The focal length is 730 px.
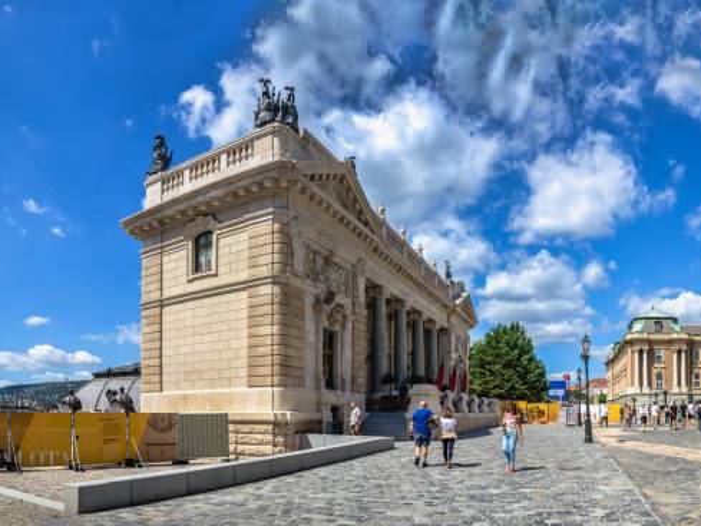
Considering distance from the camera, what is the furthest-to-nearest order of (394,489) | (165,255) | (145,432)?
(165,255) → (145,432) → (394,489)

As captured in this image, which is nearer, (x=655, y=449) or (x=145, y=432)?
(x=145, y=432)

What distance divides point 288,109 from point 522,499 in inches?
726

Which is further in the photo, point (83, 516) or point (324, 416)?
point (324, 416)

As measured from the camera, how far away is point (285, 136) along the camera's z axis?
88.0ft

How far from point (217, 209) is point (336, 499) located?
16.6 metres

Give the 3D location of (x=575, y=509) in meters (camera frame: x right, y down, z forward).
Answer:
(3.88, 4.25, 12.72)

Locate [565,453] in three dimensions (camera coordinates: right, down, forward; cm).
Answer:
(710, 630, 2437)

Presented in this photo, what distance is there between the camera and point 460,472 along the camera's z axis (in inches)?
716

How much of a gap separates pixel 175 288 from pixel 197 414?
814cm

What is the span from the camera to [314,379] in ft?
90.6

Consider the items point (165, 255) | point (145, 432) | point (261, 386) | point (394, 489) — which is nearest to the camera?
point (394, 489)

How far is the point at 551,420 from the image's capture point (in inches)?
2579

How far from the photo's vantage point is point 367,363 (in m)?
37.2

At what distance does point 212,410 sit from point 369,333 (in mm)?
12971

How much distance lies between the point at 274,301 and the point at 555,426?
3404 centimetres

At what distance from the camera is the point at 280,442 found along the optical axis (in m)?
24.8

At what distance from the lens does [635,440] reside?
111 ft

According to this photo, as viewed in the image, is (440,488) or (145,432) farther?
(145,432)

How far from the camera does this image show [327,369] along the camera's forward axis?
29704mm

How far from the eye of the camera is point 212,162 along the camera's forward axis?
2888cm

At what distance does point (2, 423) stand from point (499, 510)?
44.8ft

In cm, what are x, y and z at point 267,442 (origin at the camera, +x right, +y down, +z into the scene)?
(-284, 611, 2476)
